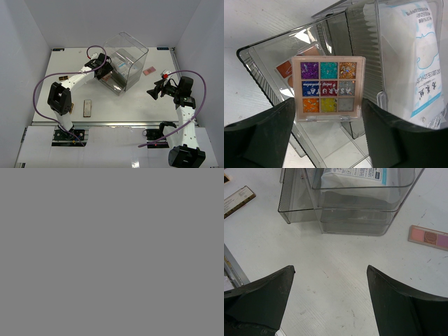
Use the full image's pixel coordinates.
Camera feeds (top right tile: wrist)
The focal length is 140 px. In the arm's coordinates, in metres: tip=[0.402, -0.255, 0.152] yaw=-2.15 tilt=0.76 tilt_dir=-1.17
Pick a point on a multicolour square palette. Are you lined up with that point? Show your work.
Multicolour square palette: at (328, 88)
Where the gripper would land if it went straight down: (328, 100)
Offset right in the picture ~ -0.006 m
Offset up in the picture ~ 0.018 m
Picture right, in the arm's axes = (cos(yaw), sin(yaw)) = (cos(-2.15), sin(-2.15)) = (-0.547, -0.837)
Picture up, in the arm's axes = (-sin(yaw), cos(yaw)) = (0.837, -0.547)
Move = offset right * picture right + offset up * picture up = -0.006 * (-0.547, -0.837) + 0.018 * (0.837, -0.547) = (0.018, -0.005) m
Goal = tip + move = (0.402, -0.255) + (0.018, -0.005) = (0.420, -0.260) m
Distance to move = sqrt(0.018**2 + (-0.005)**2) = 0.019 m
Lined up (within 0.02 m)? 0.019 < 0.02, so yes
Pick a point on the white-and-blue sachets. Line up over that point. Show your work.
White-and-blue sachets: at (420, 63)
Where the gripper would land if it went straight down: (328, 100)
Offset right in the picture ~ 0.091 m
Offset up in the picture ~ 0.039 m
Picture right, in the arm's axes = (cos(yaw), sin(yaw)) = (cos(-2.15), sin(-2.15)) = (-0.547, -0.837)
Picture up, in the arm's axes = (-sin(yaw), cos(yaw)) = (0.837, -0.547)
Move = offset right * picture right + offset up * picture up = 0.091 * (-0.547, -0.837) + 0.039 * (0.837, -0.547) = (-0.017, -0.098) m
Goal = tip + move = (0.402, -0.255) + (-0.017, -0.098) = (0.385, -0.353) m
Distance to move = sqrt((-0.017)**2 + (-0.098)**2) = 0.099 m
Already lined up (within 0.02 m)? 0.099 >= 0.02, so no
